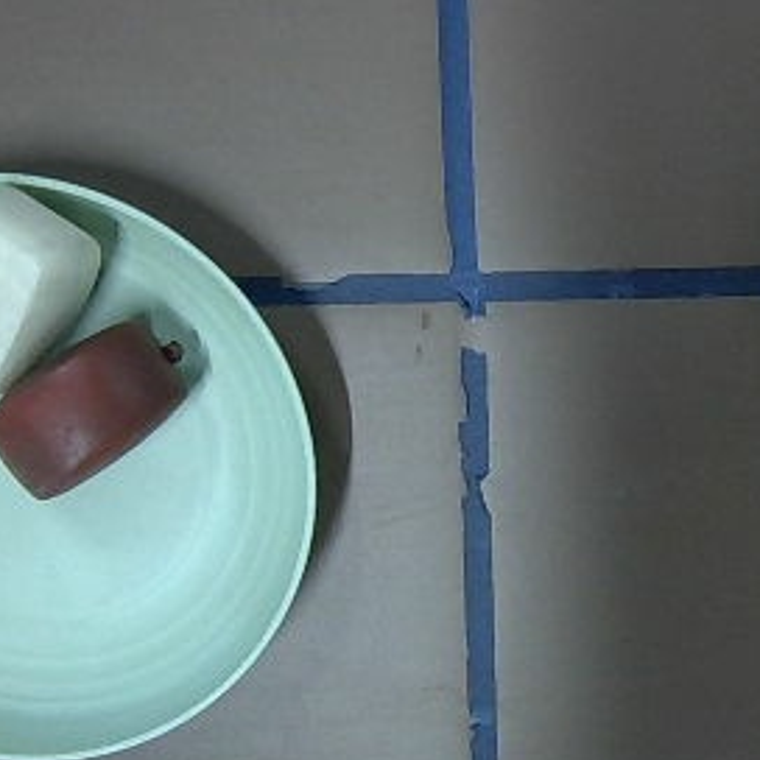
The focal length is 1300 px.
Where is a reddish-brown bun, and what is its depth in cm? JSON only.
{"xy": [85, 412], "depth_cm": 40.5}
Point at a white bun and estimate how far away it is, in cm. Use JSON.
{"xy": [1, 283], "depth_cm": 39.5}
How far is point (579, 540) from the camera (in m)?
0.457
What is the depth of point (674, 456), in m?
0.452
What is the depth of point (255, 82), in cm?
43.2
